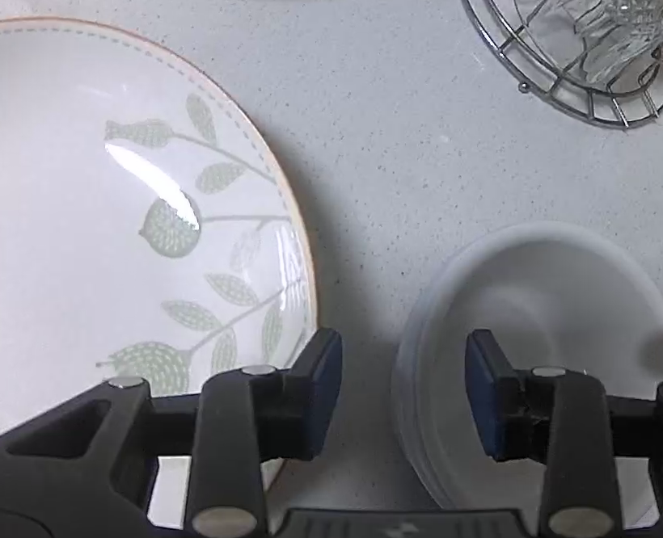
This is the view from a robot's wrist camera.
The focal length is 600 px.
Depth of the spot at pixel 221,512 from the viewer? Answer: approx. 7 centimeters
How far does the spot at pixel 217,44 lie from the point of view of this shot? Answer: approx. 26 centimeters
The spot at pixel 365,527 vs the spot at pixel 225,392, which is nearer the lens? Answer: the spot at pixel 365,527
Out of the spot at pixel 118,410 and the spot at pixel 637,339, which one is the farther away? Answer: the spot at pixel 637,339
